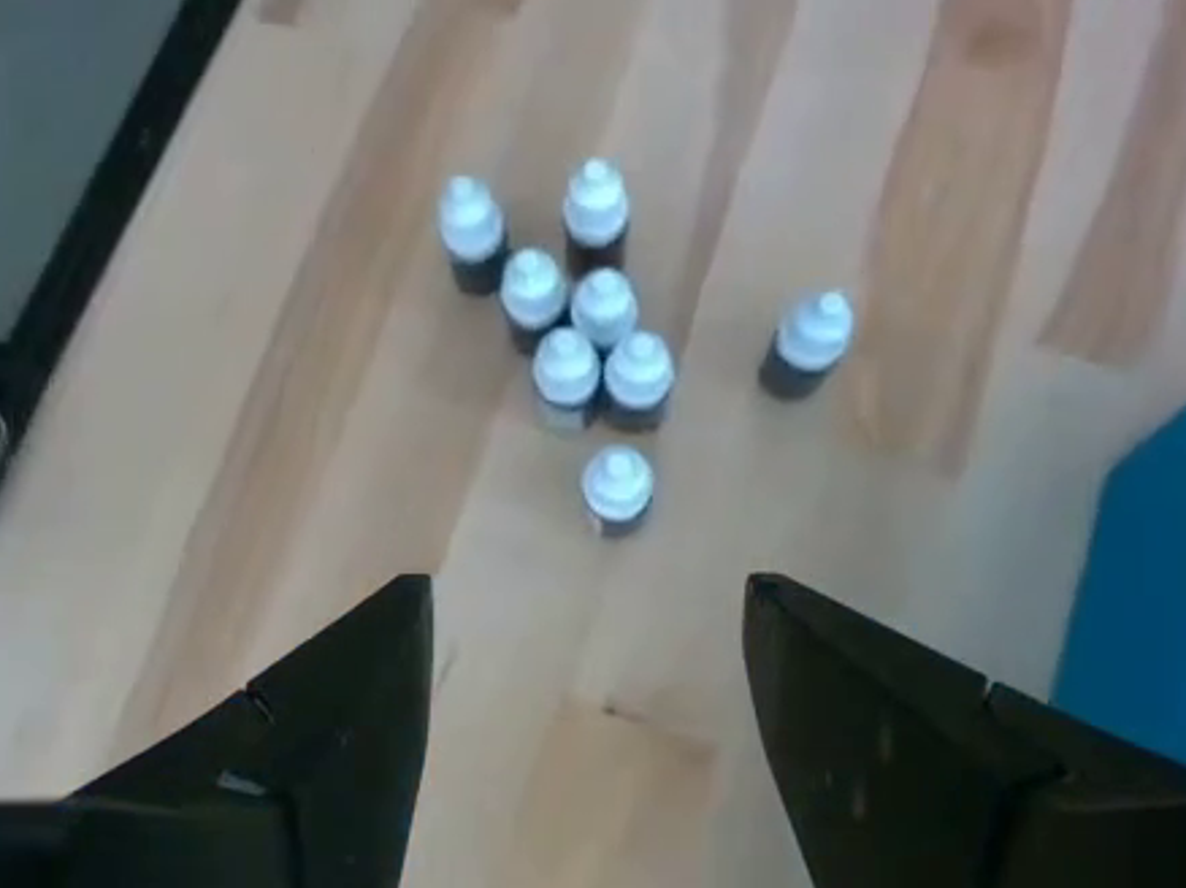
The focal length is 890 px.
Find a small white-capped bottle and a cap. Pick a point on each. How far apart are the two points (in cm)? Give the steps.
Small white-capped bottle: pixel (813, 337), depth ≈ 22.4 cm
Cap: pixel (597, 204), depth ≈ 23.6 cm
Offset in the image plane ≈ 6.6 cm
Depth offset = 23.6 − 22.4 = 1.2 cm
Distance = √(offset in the image plane² + depth offset²) = √(6.6² + 1.2²) = 6.7 cm
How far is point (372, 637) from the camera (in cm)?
8.6
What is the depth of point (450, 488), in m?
0.261
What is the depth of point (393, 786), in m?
0.085
